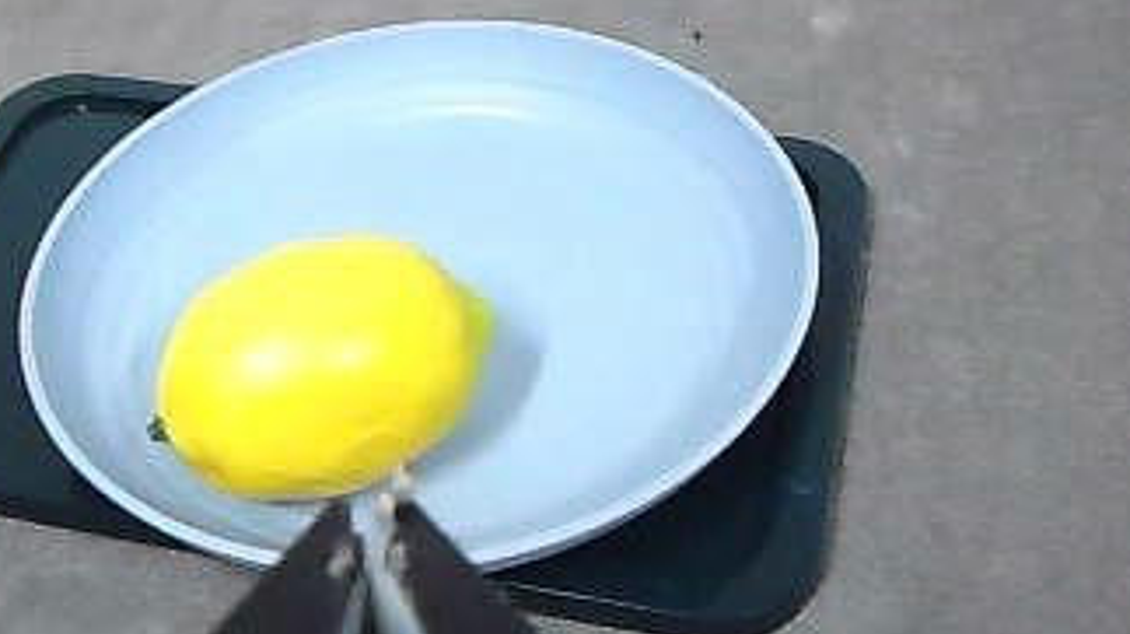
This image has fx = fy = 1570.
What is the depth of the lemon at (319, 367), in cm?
34.6
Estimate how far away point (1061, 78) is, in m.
0.459
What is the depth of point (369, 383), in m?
0.337
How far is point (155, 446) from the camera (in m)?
0.377
